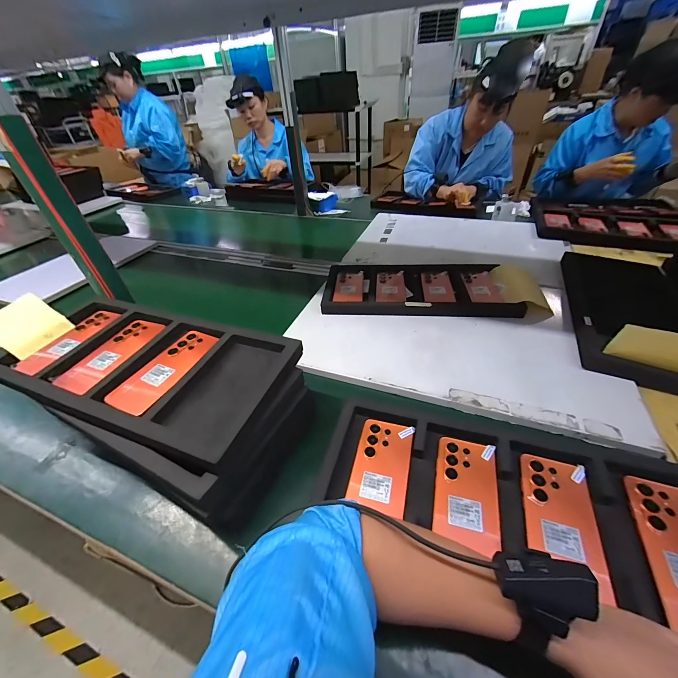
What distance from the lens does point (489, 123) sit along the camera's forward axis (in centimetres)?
140.1

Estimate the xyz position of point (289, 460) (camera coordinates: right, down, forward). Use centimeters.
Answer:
(-8.2, 20.3, 50.5)

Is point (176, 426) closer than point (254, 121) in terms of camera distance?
Yes

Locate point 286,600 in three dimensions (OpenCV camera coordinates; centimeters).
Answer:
(-3.5, 17.1, 19.8)

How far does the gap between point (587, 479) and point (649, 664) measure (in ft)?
0.608

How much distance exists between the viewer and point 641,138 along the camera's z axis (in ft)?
4.726

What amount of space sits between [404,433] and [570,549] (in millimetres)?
225

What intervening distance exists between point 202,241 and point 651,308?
2.483m

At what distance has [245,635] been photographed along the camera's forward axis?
178 mm

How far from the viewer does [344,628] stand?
0.209m

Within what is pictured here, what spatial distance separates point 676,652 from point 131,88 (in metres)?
2.878

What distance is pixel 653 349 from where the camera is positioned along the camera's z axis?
1.596ft

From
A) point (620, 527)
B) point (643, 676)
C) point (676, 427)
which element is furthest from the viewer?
point (676, 427)

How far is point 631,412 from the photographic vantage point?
505 mm

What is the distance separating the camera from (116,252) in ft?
5.105

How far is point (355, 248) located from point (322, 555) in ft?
3.034

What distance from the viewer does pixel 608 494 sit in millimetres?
378

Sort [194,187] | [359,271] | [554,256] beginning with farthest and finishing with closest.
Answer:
[194,187], [554,256], [359,271]

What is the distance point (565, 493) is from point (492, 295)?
1.608ft

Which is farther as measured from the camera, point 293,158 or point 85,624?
point 293,158

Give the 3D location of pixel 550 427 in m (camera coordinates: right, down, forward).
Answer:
(0.347, 0.145, 0.497)

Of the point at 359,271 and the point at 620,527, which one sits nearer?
the point at 620,527

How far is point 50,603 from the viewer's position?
98.8 centimetres
